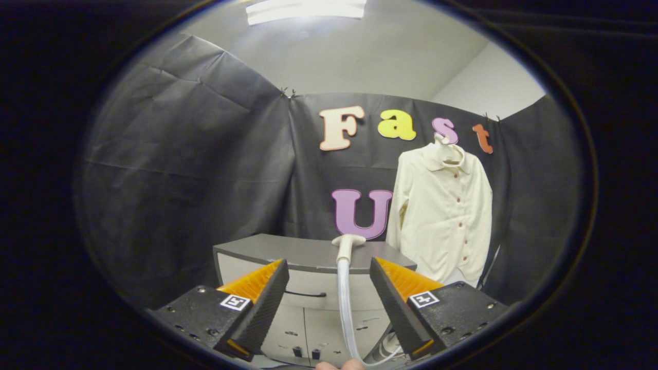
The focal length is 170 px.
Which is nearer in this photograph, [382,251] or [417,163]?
[382,251]

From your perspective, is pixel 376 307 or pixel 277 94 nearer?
pixel 376 307

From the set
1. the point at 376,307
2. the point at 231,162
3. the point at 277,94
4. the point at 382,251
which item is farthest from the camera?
the point at 277,94

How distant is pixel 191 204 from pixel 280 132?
62.4 cm

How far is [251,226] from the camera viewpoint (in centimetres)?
60.4

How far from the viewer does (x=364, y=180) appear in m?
0.849

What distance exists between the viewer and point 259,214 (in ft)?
2.116

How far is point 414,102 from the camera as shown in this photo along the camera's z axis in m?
0.924

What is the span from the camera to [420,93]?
6.835 feet

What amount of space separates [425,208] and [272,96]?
982 millimetres

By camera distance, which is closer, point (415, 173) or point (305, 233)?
point (415, 173)

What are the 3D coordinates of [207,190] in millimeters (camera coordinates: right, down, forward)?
(-440, -6, 474)

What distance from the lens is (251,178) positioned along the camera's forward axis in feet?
2.118

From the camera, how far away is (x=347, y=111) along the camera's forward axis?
2.974 feet

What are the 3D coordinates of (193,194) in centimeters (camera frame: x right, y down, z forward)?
(-46.5, 1.0, 41.8)

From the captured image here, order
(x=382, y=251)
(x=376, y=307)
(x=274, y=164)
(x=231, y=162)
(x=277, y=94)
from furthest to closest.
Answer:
(x=277, y=94)
(x=274, y=164)
(x=231, y=162)
(x=382, y=251)
(x=376, y=307)

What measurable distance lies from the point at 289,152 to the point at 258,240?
0.531 meters

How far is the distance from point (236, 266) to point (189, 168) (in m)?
0.382

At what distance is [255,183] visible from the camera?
0.659 meters

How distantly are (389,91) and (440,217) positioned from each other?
2628mm

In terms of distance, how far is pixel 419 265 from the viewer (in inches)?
16.65

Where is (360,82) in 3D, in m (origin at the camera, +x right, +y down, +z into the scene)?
(0.402, -1.866, 1.995)

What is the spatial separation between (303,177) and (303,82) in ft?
6.843
